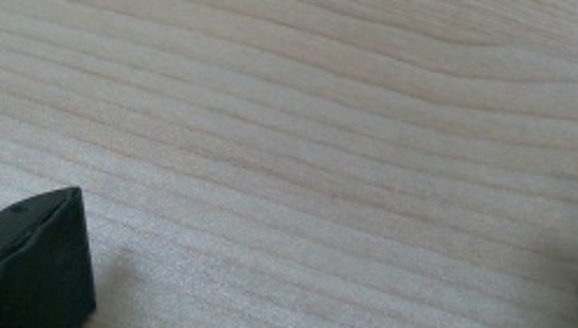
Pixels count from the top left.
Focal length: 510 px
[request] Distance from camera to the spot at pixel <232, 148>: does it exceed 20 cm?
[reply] no
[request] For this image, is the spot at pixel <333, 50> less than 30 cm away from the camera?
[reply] yes
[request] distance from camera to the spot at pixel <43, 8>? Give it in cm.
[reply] about 12.8 cm
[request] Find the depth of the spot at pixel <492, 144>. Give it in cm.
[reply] about 10.8 cm
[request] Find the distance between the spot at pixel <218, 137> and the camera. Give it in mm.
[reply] about 110 mm
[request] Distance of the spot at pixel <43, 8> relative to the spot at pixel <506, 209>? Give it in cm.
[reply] about 11.9 cm
